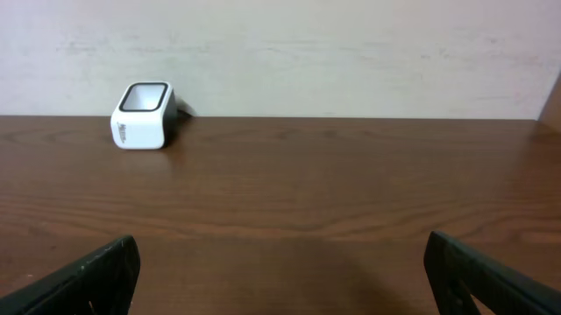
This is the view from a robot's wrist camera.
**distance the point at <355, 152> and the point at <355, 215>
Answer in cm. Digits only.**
15.7

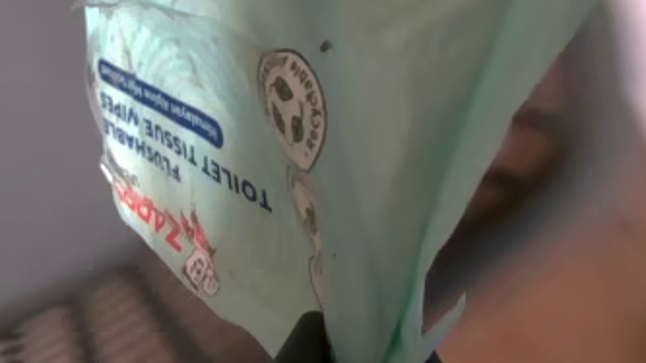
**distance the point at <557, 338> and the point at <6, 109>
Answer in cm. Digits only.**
49.1

